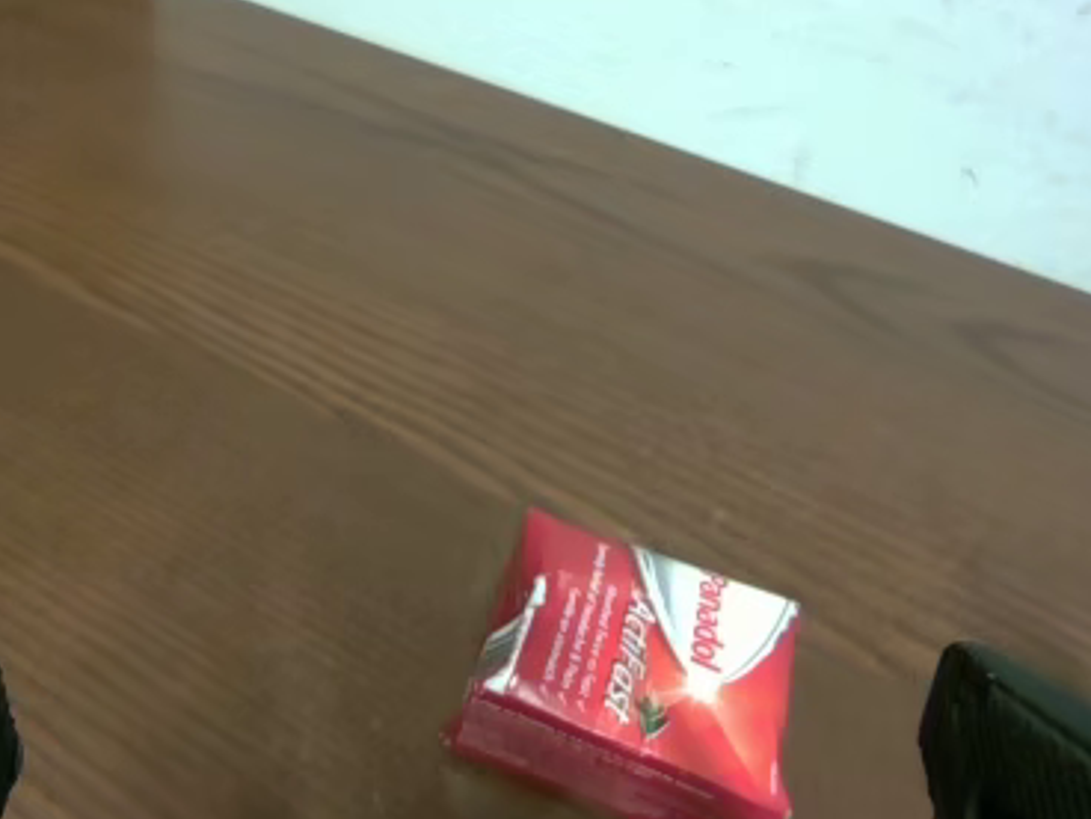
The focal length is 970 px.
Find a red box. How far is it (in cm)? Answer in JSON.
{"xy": [627, 701], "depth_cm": 24.6}
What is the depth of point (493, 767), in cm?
26.1
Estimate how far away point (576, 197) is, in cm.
53.5
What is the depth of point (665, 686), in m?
0.25
